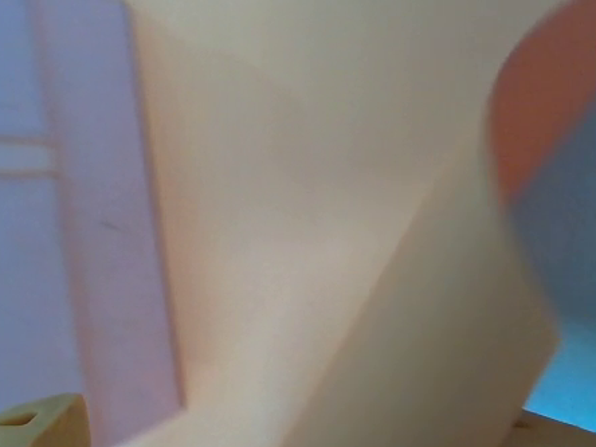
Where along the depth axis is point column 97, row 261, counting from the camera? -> 16.0 centimeters
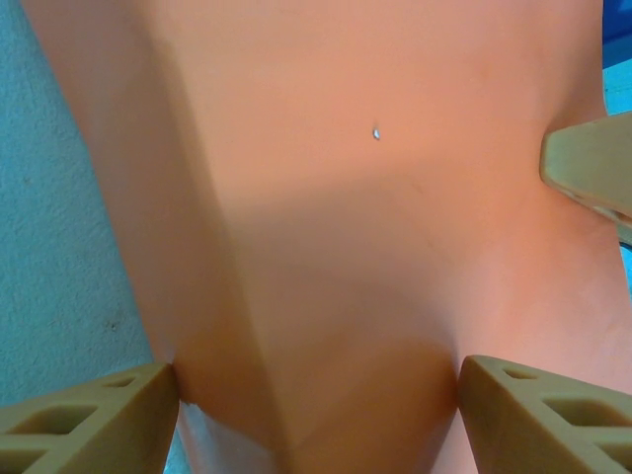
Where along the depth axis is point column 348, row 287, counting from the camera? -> 8.2 centimeters
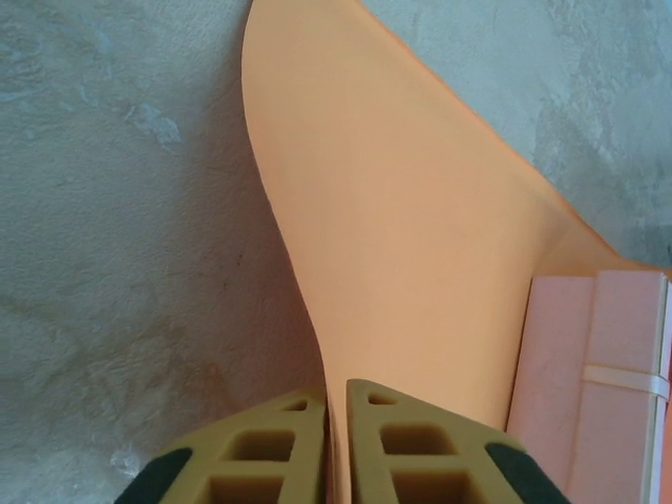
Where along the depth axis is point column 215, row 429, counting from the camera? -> 7.0 centimeters
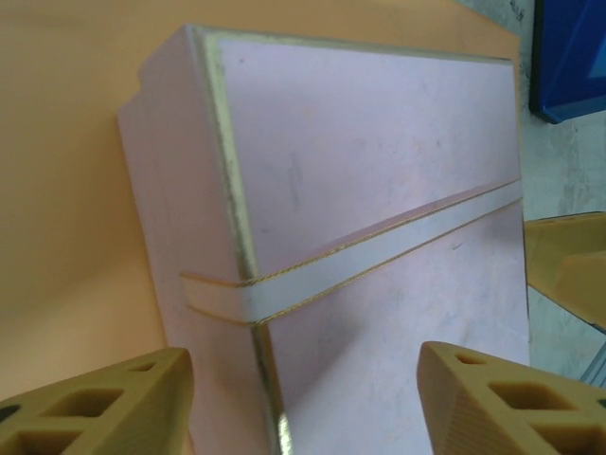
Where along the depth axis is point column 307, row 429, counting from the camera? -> 8.8 centimeters
